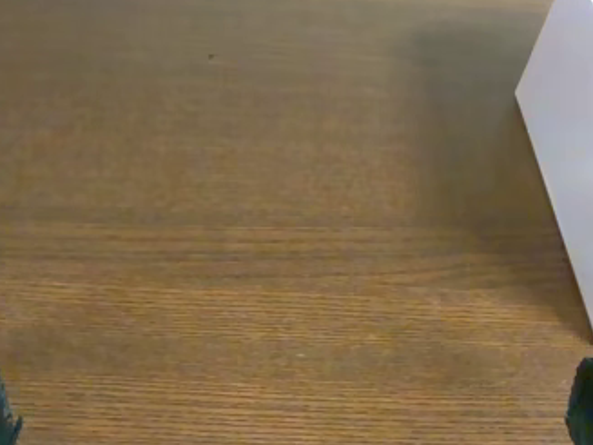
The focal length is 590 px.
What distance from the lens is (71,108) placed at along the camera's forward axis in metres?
0.35

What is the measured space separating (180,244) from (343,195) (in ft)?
0.30

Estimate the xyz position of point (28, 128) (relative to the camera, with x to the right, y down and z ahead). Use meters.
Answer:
(-0.156, -0.055, 0.339)

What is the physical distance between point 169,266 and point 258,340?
5.8cm

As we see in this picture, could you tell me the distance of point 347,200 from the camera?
0.32 m

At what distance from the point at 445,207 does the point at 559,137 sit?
0.258 feet

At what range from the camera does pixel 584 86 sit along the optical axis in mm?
305

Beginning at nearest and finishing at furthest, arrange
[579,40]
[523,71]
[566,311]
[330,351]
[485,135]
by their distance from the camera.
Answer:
[330,351] → [566,311] → [579,40] → [485,135] → [523,71]

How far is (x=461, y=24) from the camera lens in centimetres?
45.2

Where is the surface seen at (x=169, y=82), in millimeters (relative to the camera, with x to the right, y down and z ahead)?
(-82, -90, 376)

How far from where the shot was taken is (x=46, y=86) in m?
0.36

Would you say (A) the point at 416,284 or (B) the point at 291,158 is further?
(B) the point at 291,158

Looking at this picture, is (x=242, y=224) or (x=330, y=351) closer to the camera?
(x=330, y=351)

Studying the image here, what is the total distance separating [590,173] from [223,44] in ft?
0.82

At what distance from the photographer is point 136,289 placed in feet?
0.90

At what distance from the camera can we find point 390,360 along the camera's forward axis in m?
0.26

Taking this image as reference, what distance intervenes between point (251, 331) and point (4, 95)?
0.22 m

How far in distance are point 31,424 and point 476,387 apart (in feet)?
0.59

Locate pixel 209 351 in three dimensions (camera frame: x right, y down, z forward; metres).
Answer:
(-0.037, 0.055, 0.256)

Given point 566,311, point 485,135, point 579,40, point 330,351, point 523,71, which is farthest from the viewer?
point 523,71

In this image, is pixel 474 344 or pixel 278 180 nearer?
pixel 474 344

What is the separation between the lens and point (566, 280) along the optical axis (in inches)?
11.61

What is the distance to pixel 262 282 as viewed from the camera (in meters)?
0.28
